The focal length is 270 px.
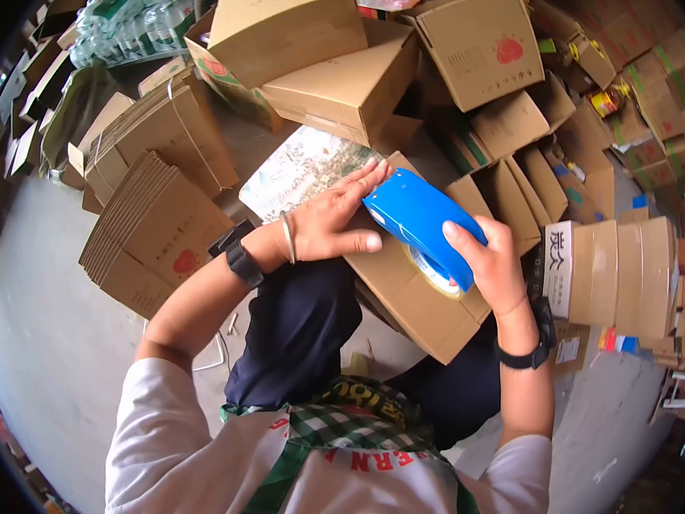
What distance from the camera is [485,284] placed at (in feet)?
0.748

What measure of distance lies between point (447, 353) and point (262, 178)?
516 millimetres

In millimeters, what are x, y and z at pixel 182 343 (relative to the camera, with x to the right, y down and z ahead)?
(-185, 100, 253)

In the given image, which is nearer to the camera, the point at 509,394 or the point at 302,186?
the point at 509,394

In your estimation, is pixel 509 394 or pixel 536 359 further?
pixel 509 394

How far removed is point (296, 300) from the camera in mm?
312

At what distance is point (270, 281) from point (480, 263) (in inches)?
9.84

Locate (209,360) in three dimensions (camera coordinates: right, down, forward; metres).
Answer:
(-0.419, 0.322, 0.707)

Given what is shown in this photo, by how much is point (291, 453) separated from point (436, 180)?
34.73 inches

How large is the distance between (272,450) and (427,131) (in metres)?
0.935

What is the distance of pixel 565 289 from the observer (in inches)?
20.32

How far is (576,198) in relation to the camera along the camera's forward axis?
73.1cm

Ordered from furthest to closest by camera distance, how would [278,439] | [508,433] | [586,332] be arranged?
[586,332] > [508,433] > [278,439]

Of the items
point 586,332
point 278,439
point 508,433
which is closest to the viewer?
point 278,439

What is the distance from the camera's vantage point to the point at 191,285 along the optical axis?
258 mm

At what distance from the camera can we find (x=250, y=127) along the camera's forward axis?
2.509 feet

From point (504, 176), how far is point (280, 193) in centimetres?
60.7

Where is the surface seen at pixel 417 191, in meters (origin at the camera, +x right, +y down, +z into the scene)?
(0.078, -0.068, 0.263)

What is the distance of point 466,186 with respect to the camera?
626mm

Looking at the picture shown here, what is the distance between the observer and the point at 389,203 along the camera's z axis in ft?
0.869

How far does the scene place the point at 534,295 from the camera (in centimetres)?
63.4

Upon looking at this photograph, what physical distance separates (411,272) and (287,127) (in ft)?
2.292
